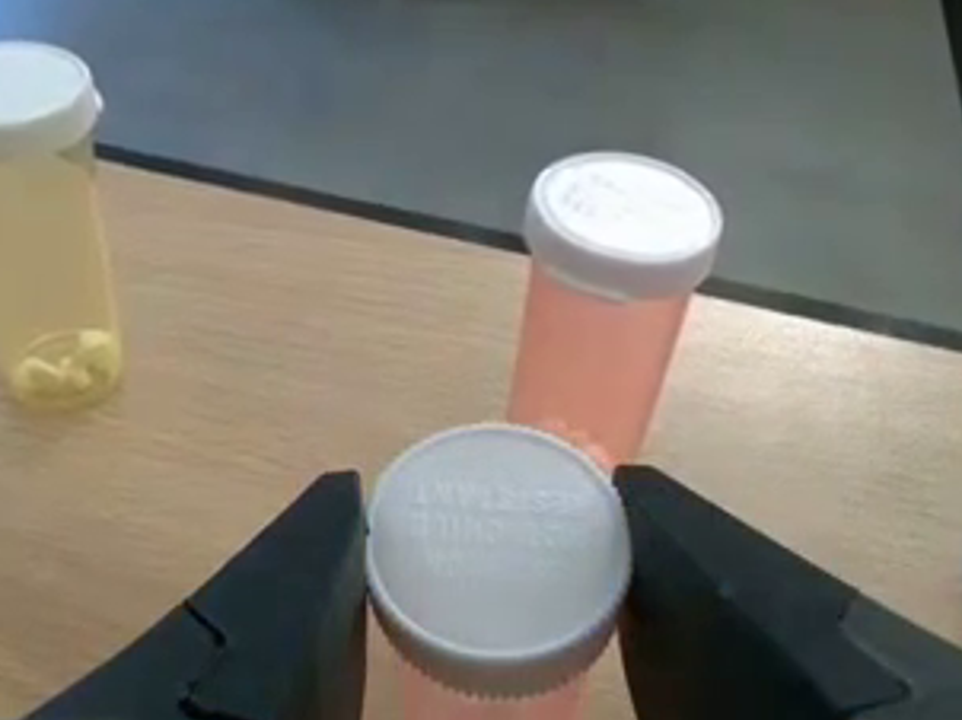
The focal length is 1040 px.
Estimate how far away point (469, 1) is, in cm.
258.4
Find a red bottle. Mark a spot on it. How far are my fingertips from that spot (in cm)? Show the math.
Where the fingertips would meet: pixel (501, 512), depth: about 10.9 cm
Red bottle: pixel (495, 638), depth: about 8.8 cm
Forward = object depth - fingertip depth = 8.8 - 10.9 = -2.1 cm
Right of the fingertips: about -0.3 cm
Down from the fingertips: about 0.7 cm
Straight-line distance = sqrt(forward^2 + right^2 + down^2) = sqrt((-2.1)^2 + (-0.3)^2 + 0.7^2) = 2.2 cm
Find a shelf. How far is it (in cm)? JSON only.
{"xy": [186, 450], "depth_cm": 19.0}
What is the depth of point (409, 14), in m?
2.509
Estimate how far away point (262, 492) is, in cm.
18.4
